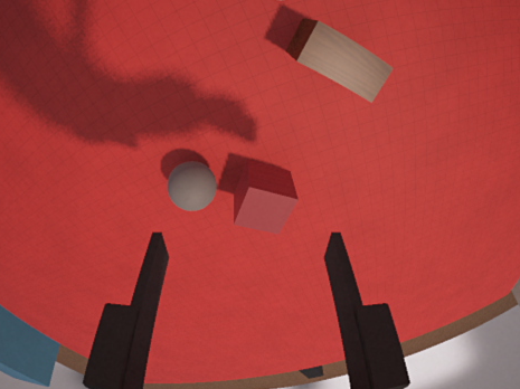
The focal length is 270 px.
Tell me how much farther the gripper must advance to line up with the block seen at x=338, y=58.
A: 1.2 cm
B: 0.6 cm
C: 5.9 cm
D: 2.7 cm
C: 5.9 cm
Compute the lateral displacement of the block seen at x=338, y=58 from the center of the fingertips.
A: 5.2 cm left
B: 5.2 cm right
B: 5.2 cm right
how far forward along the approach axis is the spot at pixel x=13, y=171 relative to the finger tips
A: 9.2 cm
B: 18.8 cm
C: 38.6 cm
A: 9.2 cm
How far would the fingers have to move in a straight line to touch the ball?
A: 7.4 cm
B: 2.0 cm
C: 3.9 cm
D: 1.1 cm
A: 7.4 cm
